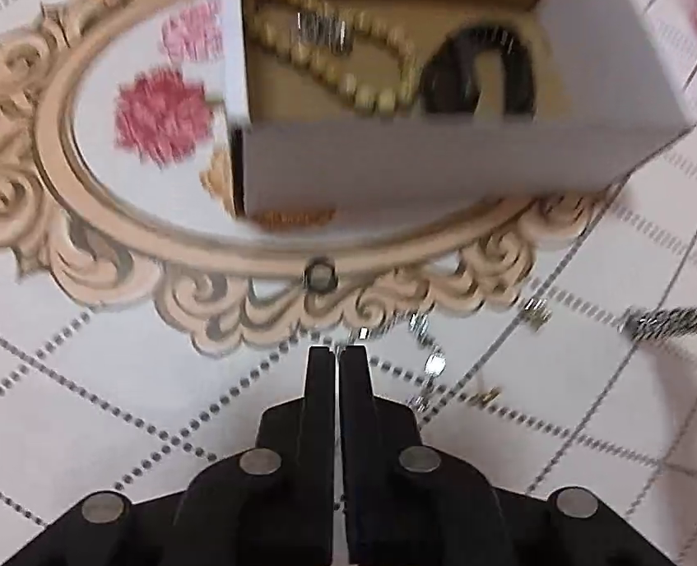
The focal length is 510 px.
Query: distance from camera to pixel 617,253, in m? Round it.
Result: About 0.23 m.
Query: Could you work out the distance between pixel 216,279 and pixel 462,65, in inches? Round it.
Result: About 5 in.
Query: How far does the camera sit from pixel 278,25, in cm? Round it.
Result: About 21 cm.
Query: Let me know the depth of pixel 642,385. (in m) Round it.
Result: About 0.21 m.
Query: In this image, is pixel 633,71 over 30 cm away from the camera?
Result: No.
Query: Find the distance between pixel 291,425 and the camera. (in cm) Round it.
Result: About 10 cm.
